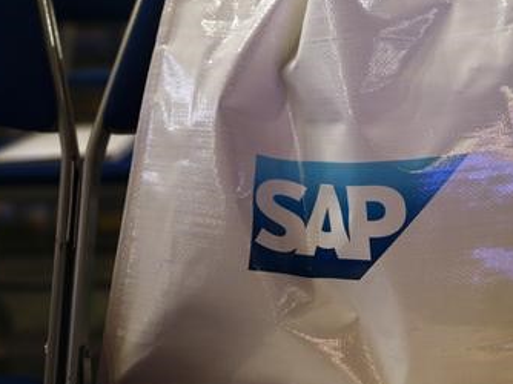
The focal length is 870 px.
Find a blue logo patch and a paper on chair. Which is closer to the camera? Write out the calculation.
Blue logo patch: at (337, 212), depth ≈ 67.4 cm
Paper on chair: at (52, 148), depth ≈ 135.4 cm
Compare the depths: 67.4 < 135.4
Closer to the camera: blue logo patch
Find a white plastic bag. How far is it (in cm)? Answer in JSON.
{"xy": [373, 169], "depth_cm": 67.4}
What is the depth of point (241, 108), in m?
0.703
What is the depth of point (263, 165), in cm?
69.3
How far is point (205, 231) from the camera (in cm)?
68.0
